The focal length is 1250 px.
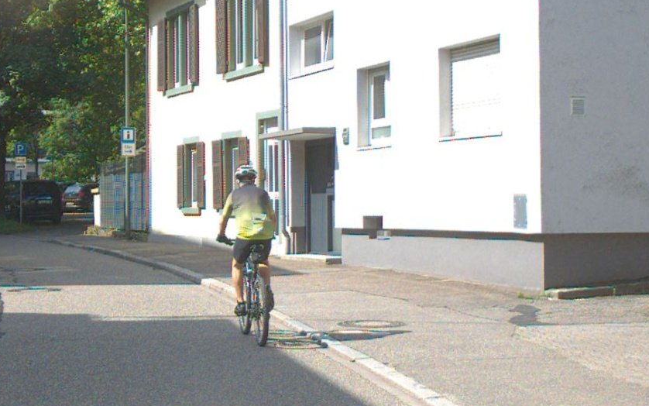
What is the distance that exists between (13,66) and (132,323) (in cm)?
3046

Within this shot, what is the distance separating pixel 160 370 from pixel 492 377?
282 cm

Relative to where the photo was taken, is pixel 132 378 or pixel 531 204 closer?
pixel 132 378

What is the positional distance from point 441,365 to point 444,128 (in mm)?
9286

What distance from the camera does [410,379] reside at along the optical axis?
10.5 metres

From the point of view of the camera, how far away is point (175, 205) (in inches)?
1281

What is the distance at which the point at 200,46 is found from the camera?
30695 mm

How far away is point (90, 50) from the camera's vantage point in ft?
153

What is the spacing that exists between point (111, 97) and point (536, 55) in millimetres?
37617

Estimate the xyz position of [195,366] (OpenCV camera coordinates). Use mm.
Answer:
(-1150, 1387, 11089)

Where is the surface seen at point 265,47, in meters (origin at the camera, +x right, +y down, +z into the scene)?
(-1.26, -3.16, 26.64)

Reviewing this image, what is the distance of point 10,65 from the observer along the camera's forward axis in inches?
1697

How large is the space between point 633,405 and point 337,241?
53.2ft

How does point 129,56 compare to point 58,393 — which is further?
point 129,56

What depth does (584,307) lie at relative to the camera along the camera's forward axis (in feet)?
52.9

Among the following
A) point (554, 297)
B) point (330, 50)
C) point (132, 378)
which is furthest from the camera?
point (330, 50)

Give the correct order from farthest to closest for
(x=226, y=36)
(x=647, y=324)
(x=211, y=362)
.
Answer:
(x=226, y=36), (x=647, y=324), (x=211, y=362)

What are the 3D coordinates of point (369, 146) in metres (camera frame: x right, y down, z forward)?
(0.79, -0.95, 22.20)

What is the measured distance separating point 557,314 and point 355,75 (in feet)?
27.7

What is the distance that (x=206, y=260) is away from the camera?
83.0 ft

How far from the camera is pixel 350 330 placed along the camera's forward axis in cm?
1369

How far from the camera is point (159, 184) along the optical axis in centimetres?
3370

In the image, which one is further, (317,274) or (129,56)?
(129,56)
